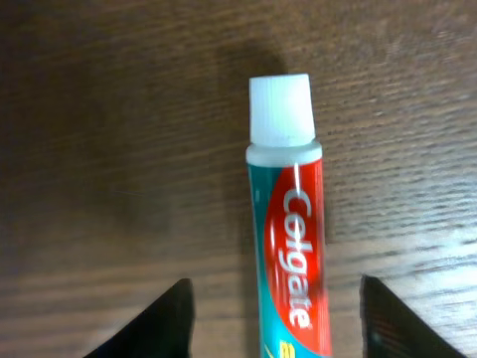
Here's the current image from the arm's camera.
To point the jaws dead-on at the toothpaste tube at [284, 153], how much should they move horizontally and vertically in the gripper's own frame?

0.004 meters right; 0.040 meters up

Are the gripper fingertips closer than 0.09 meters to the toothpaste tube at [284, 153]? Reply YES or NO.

YES

